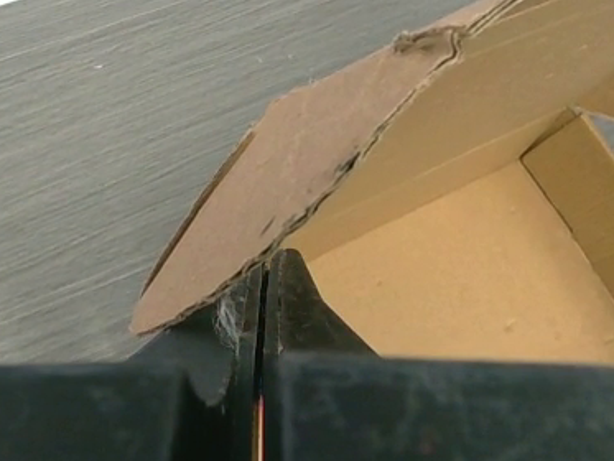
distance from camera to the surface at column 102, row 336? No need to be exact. 37 centimeters
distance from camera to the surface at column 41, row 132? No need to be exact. 40 centimeters
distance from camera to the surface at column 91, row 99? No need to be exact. 41 centimeters
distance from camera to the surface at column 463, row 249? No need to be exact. 40 centimeters
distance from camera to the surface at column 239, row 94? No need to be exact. 43 centimeters
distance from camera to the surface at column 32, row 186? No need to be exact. 39 centimeters
